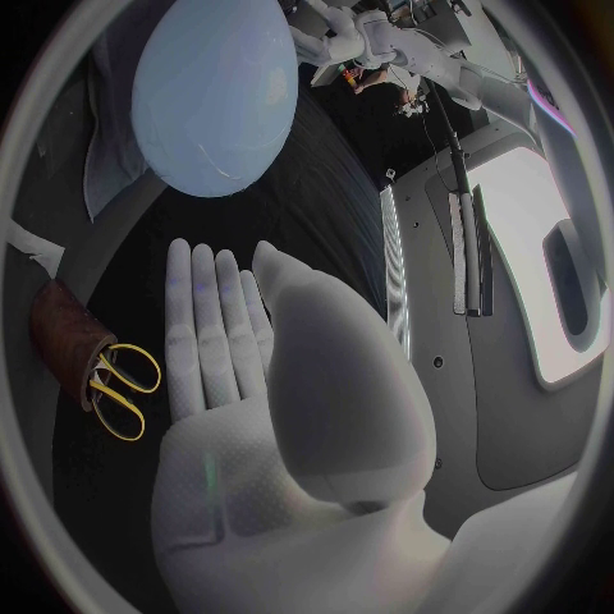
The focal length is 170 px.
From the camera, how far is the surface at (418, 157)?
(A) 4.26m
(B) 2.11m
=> (B) 2.11m
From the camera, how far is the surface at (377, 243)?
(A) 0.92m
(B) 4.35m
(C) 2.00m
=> (C) 2.00m
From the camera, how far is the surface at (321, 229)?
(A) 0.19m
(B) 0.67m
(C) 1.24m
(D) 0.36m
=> (C) 1.24m
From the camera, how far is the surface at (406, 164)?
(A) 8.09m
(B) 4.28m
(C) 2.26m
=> (C) 2.26m
